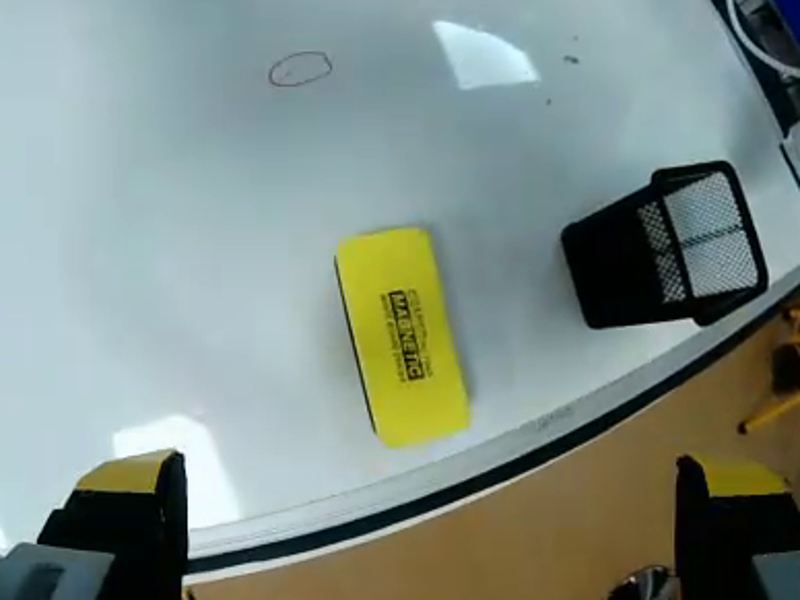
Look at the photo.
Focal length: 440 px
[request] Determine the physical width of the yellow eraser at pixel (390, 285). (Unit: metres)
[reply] It's about 0.048 metres across.
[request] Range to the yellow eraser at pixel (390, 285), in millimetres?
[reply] The camera is 218 millimetres from the yellow eraser at pixel (390, 285).
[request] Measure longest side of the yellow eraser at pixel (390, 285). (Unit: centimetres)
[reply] Somewhere around 10.9 centimetres.
